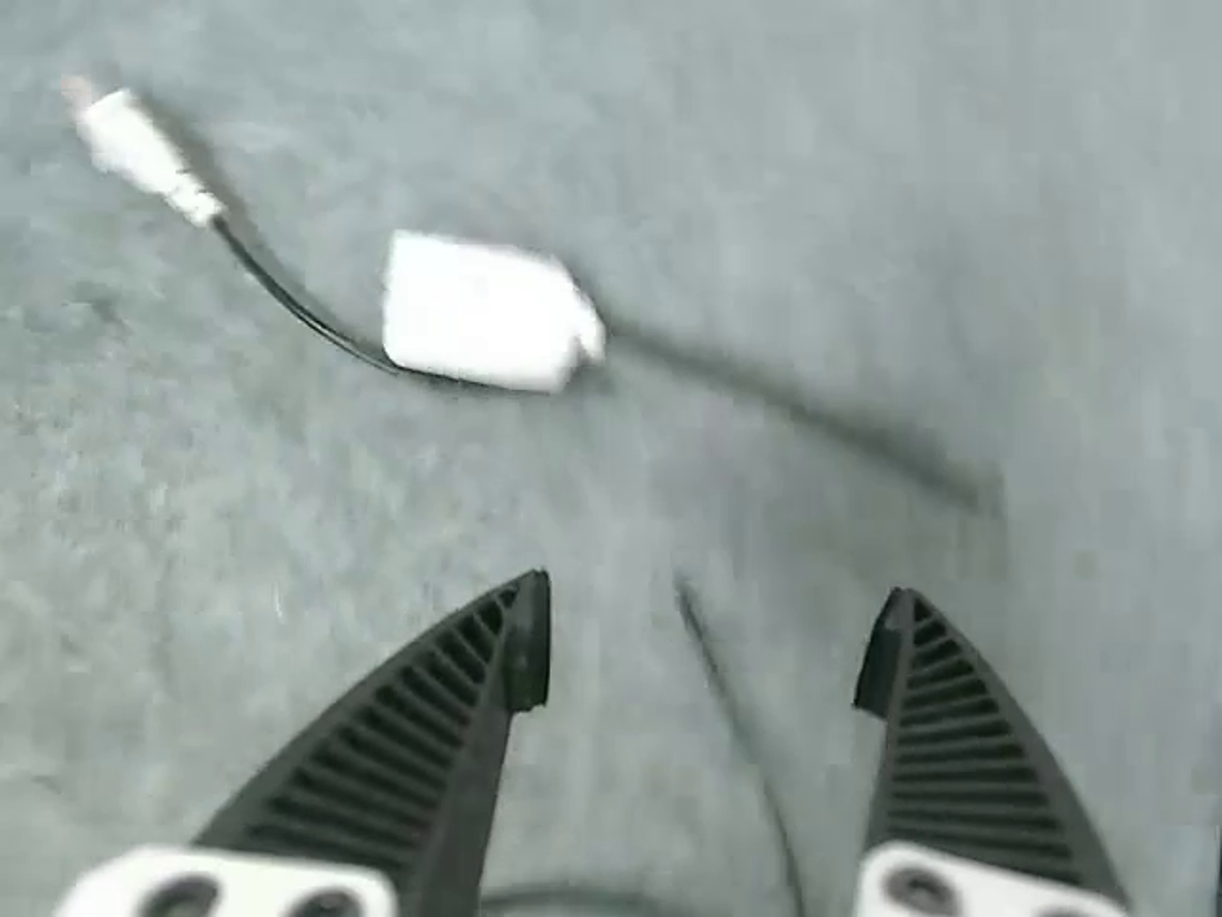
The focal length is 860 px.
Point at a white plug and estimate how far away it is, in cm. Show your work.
Position in the image: (125, 142)
Endpoints: (113, 171), (161, 130)
Span in the image = sqrt((161 - 113)**2 + (171 - 130)**2) = 63 px
True span ~ 1.8 cm
Distance from the camera = focal length * true span / span in the image = 860 * 1.8 / 63 = 24.6 cm
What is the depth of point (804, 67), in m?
0.284
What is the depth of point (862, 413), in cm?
26.5
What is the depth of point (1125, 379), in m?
0.276
